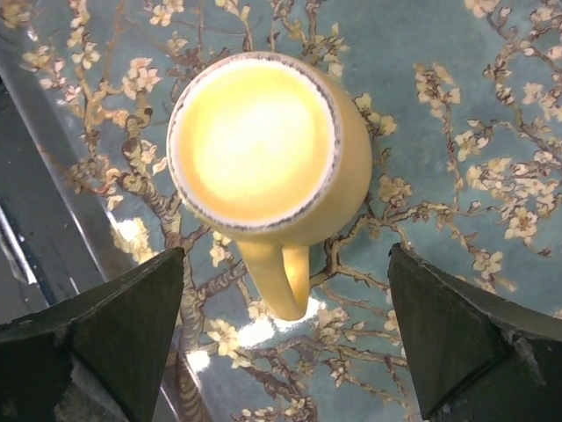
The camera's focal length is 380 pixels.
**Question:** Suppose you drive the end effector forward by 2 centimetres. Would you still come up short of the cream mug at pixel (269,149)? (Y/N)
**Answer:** N

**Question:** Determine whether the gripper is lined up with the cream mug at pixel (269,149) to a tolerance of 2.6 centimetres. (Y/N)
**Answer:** N

